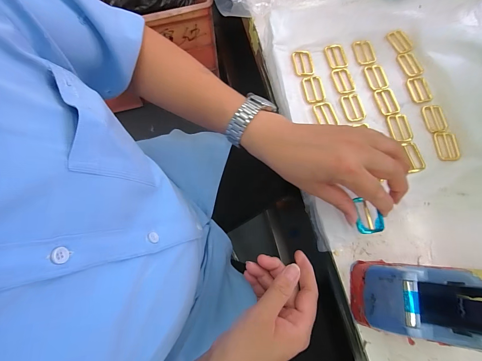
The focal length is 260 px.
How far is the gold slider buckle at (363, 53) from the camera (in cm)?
42.8
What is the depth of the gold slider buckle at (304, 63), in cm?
41.9
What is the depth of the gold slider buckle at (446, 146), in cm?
38.2
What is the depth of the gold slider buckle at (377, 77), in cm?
41.7
